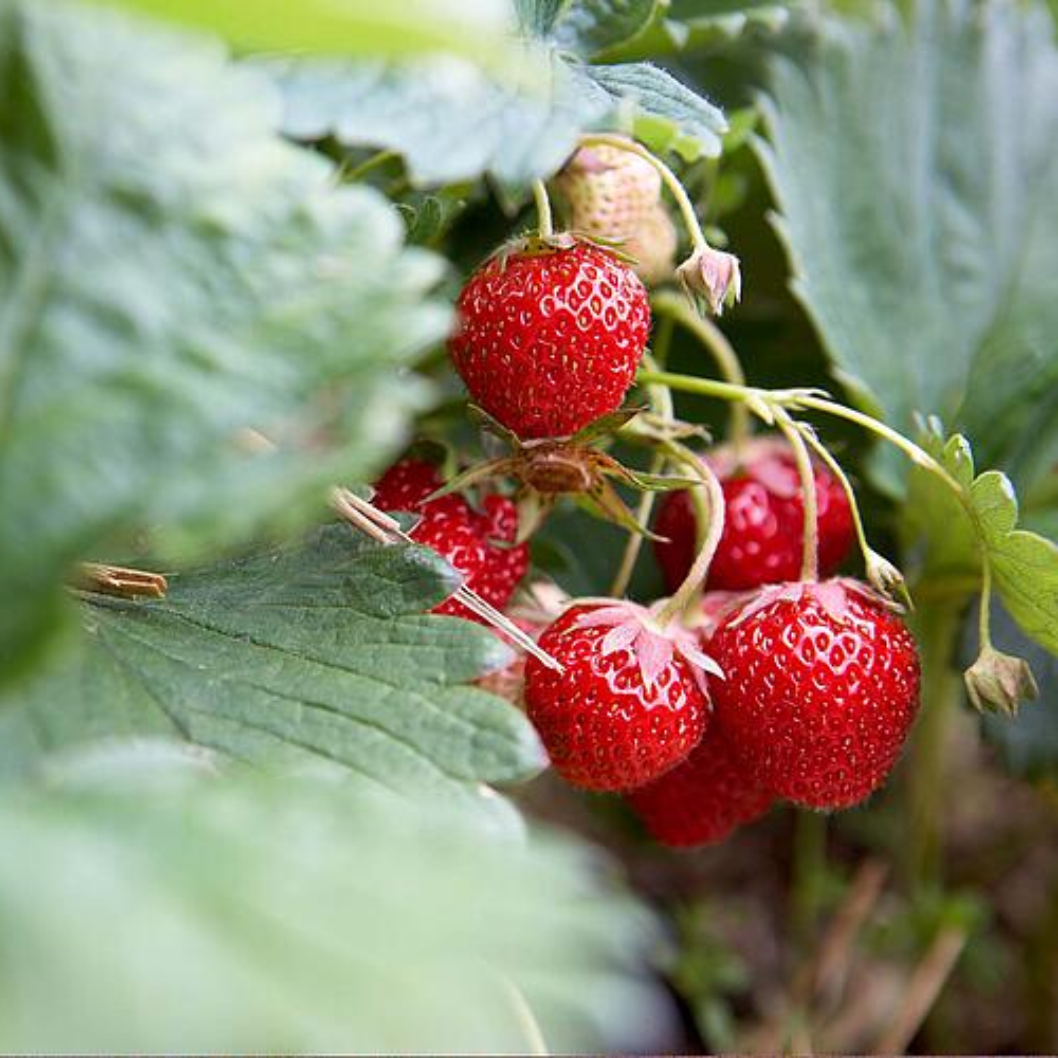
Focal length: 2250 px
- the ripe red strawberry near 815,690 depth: 24.7 centimetres
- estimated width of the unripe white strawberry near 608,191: 1.2 centimetres
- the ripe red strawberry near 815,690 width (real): 2.3 centimetres
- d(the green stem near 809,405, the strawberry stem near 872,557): 1.9 centimetres
